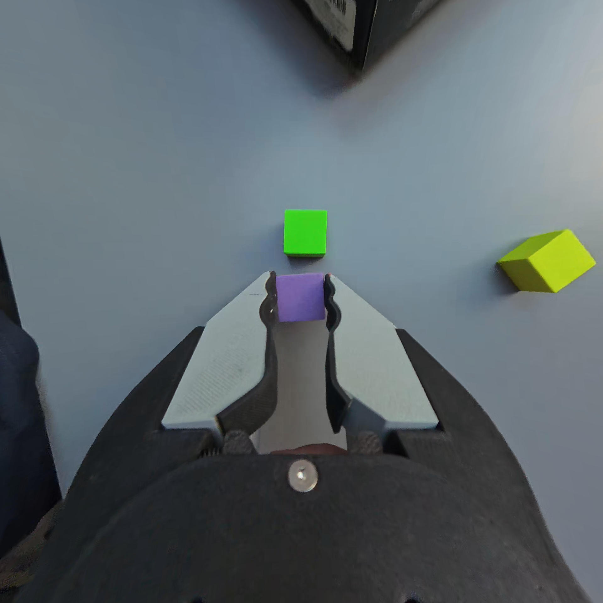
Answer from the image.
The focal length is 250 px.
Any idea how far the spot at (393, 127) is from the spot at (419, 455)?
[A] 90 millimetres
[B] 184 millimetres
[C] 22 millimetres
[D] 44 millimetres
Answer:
[B] 184 millimetres
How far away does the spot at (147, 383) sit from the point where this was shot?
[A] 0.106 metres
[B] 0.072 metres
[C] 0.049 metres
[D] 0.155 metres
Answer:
[B] 0.072 metres
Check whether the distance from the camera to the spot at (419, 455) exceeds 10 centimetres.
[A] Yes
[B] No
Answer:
[B] No
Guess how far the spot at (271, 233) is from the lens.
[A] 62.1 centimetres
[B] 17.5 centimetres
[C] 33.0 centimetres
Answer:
[B] 17.5 centimetres
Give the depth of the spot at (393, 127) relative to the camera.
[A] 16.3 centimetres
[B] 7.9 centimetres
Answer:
[A] 16.3 centimetres
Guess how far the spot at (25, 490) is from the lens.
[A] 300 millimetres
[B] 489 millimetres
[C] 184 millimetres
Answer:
[C] 184 millimetres
